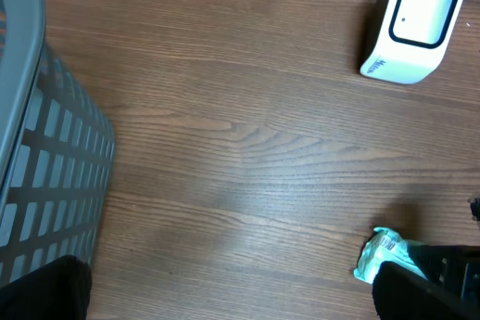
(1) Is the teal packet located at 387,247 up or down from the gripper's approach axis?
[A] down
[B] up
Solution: [A] down
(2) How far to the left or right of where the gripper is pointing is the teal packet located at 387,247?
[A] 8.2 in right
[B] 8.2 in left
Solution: [A] 8.2 in right
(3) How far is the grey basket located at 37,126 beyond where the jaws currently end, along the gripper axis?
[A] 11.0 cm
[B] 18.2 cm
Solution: [A] 11.0 cm
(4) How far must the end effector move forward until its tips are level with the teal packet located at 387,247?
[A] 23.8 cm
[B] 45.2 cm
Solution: [A] 23.8 cm
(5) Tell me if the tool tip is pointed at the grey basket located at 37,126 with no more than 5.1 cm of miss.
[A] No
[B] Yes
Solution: [A] No
